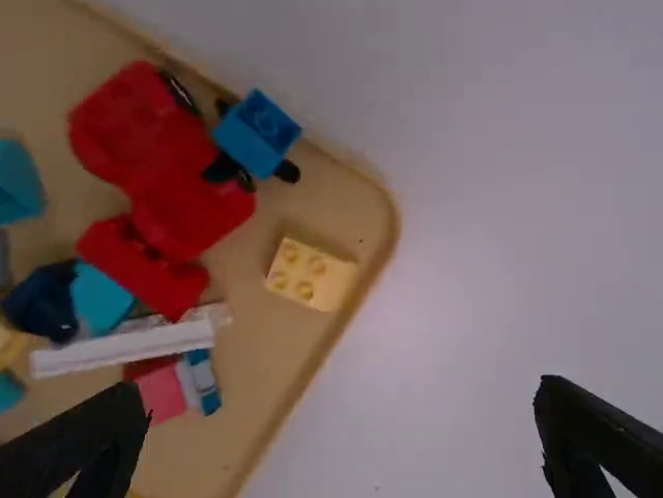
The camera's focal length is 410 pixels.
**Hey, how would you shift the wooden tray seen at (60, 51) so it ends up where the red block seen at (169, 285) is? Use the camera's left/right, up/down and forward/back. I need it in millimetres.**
right 57, then down 123, then forward 1

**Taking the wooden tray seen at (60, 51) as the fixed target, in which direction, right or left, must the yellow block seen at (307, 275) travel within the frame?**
left

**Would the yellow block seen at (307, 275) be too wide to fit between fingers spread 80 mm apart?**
no

